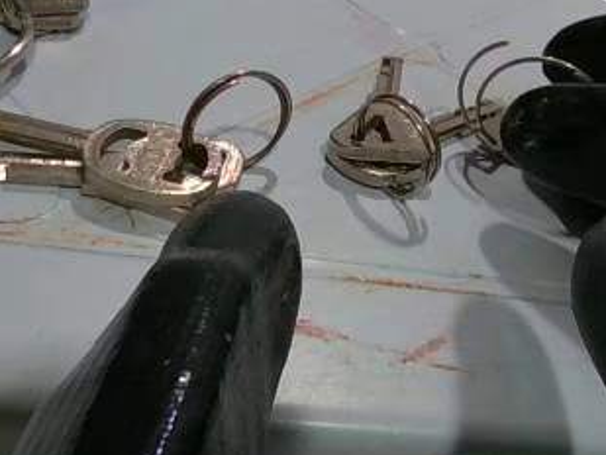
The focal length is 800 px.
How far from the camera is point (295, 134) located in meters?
0.178

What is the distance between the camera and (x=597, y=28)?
0.182m

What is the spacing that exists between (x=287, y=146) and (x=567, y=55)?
0.240 feet

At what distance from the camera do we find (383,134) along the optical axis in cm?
17.6

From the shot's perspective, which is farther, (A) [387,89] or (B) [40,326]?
(A) [387,89]

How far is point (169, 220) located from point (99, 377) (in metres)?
0.082

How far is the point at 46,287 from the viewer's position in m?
0.130

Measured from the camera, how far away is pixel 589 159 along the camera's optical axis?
149 mm

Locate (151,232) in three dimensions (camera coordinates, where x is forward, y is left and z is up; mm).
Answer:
(146, 26, -1)

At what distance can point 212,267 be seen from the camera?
0.265 feet

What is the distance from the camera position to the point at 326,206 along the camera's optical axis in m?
0.159

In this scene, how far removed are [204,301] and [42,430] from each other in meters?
0.017

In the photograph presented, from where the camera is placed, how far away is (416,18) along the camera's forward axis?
9.54 inches

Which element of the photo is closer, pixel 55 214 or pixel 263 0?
pixel 55 214

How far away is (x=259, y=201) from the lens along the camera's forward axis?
0.109 metres

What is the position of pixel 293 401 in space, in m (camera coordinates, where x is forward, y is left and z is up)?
(0.121, 0.001, -0.026)

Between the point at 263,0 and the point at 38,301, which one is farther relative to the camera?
the point at 263,0

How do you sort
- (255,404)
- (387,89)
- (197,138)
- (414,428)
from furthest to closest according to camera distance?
(387,89) > (197,138) > (414,428) > (255,404)

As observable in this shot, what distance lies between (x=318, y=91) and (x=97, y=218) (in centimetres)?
7.1

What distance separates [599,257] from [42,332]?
8.1 centimetres

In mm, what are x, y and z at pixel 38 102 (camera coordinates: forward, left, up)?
(171, 55, 26)

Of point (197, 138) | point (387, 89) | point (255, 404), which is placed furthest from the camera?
point (387, 89)

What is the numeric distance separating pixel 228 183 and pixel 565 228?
7.1 cm
